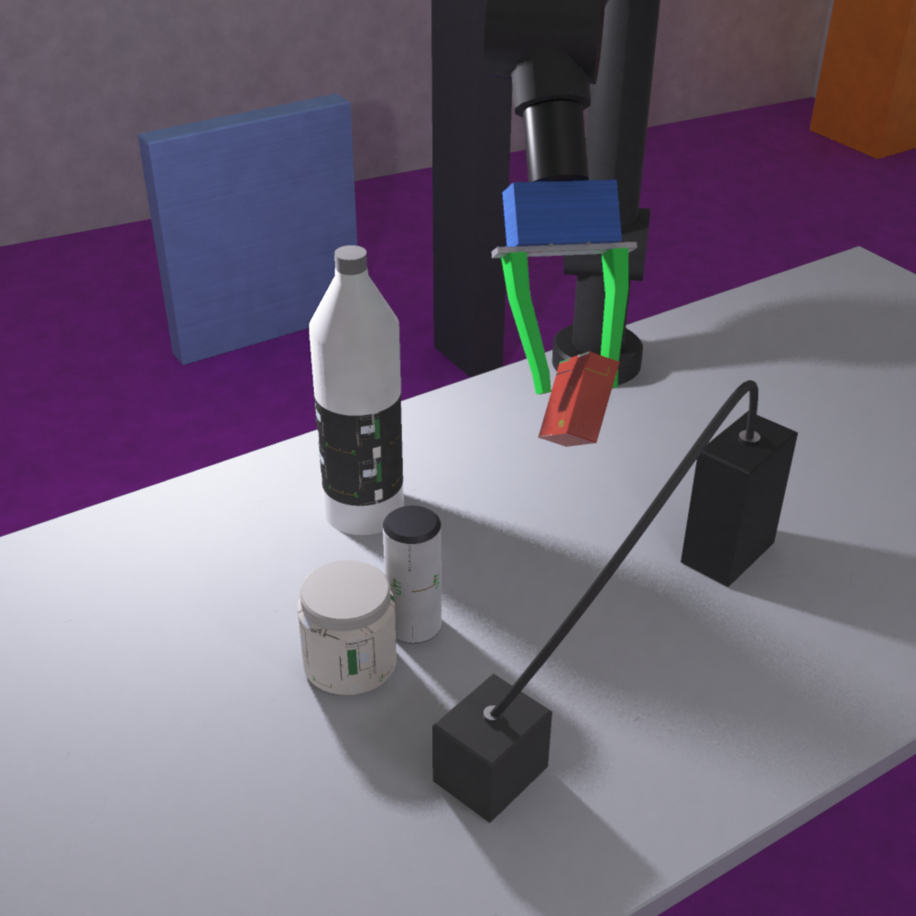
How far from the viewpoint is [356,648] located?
3.401ft

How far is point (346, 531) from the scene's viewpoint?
49.63 inches

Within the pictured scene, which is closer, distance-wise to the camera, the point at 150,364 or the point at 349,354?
the point at 349,354

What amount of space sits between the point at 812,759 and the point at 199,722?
1.773 feet

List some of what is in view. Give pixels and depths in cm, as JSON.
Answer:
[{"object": "can", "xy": [414, 571], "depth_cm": 107.0}, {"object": "box", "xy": [579, 399], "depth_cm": 98.5}]

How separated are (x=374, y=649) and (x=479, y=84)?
1.592 m

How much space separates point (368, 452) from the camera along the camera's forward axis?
119.6 cm

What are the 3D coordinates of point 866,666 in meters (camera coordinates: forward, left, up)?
(1.111, -0.385, -0.197)

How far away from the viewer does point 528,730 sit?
95.1 cm

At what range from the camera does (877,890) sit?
5.538ft

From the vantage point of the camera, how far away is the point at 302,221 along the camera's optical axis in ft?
9.125

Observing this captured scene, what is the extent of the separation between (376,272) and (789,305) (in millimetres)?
1702

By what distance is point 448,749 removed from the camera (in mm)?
957

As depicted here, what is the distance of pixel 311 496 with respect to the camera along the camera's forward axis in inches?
51.70

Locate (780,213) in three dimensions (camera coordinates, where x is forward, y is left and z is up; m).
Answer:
(3.514, -0.963, 0.728)

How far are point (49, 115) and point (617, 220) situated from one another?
2.586 metres

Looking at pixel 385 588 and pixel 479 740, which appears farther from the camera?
pixel 385 588

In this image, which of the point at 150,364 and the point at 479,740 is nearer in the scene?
the point at 479,740
